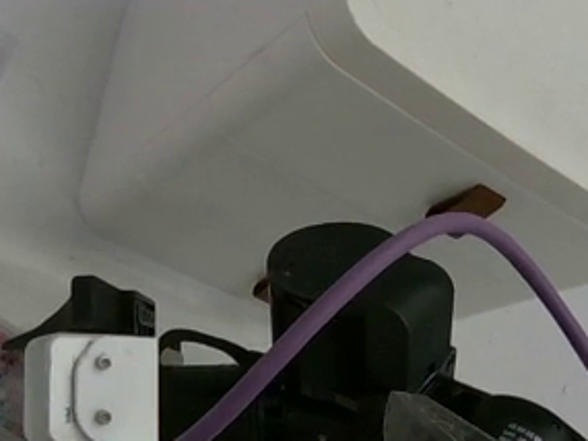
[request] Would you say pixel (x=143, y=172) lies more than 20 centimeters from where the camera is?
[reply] Yep.
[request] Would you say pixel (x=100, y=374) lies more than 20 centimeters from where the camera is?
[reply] Yep.
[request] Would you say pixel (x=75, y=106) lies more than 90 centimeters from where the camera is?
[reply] Nope.
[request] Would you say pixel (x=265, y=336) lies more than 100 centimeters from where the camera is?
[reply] Nope.
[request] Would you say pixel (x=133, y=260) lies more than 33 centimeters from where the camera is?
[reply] Yep.
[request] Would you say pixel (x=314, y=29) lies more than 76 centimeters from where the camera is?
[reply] Nope.
